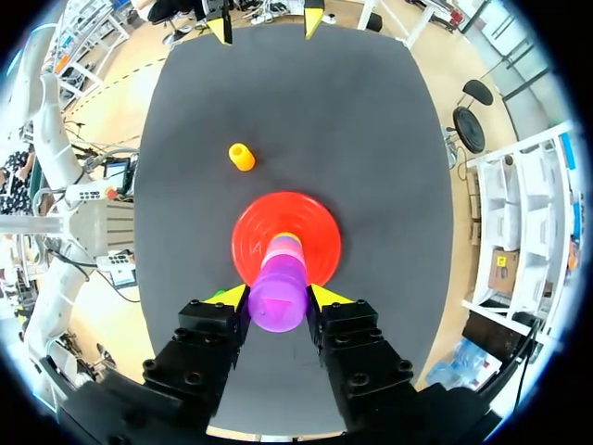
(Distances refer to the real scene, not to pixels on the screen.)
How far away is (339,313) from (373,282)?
265mm

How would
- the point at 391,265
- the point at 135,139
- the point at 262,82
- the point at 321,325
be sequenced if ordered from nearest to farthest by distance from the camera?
the point at 321,325 < the point at 391,265 < the point at 262,82 < the point at 135,139

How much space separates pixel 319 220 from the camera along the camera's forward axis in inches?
11.33

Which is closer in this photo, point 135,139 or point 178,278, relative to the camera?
point 178,278

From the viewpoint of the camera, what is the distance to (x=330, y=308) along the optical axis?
85 mm

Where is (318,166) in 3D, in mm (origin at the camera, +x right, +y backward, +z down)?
(54, -313, -83)

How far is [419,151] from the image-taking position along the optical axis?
0.996 feet

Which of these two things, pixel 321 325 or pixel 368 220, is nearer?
pixel 321 325

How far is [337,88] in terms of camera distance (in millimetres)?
316

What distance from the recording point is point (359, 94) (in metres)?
0.313

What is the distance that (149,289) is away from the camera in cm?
31.8

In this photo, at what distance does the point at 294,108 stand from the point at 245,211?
0.672ft

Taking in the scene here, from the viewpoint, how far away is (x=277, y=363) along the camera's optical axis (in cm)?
30.1

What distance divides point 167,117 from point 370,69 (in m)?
0.461

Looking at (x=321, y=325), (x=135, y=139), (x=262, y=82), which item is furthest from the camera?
(x=135, y=139)

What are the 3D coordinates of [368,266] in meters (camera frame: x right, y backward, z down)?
(0.140, -0.303, 0.084)

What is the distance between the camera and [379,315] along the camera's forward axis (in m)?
0.298

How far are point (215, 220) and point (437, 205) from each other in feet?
1.368

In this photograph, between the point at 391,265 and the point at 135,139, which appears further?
the point at 135,139

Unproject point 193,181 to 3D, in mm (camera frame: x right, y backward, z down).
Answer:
(-165, -321, -64)

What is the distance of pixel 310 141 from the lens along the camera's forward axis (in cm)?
31.5

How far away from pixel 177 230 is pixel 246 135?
212mm

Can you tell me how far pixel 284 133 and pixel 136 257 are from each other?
15.32 inches
